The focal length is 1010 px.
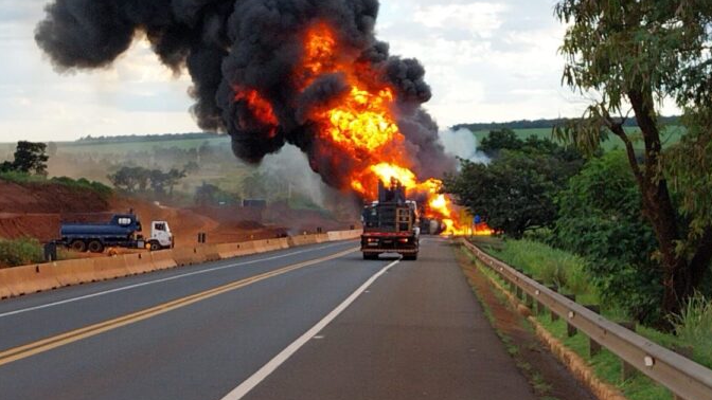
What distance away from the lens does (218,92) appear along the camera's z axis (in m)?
73.4

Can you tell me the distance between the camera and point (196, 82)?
77665mm

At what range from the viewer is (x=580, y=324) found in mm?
11949

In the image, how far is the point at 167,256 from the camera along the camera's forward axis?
37994 mm

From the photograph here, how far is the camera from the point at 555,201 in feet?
87.9

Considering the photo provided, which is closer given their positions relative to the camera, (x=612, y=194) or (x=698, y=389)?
(x=698, y=389)

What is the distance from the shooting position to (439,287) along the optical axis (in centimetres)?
2681

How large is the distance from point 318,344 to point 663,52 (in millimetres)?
6210

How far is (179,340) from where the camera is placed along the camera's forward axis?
46.1 ft

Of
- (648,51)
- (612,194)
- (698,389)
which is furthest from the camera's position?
(612,194)

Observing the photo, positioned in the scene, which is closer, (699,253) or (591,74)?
(591,74)

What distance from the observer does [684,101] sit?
11.2 meters

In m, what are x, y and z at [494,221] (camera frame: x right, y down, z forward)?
(6.90, 1.08, 50.36)

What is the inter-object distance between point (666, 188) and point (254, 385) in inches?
393

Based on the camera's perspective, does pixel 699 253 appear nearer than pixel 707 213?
No

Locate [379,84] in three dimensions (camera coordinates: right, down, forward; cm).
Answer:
(168, -820, 7118)

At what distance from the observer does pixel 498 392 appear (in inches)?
398

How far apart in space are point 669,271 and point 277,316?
6943 millimetres

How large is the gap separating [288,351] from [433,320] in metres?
5.28

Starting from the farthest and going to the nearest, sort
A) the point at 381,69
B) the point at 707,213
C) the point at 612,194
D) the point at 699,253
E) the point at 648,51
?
the point at 381,69 > the point at 612,194 > the point at 699,253 > the point at 707,213 > the point at 648,51

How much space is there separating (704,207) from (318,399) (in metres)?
5.72

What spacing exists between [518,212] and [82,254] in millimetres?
21158

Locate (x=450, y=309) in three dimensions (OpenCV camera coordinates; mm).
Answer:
(1892, 2188, 20115)
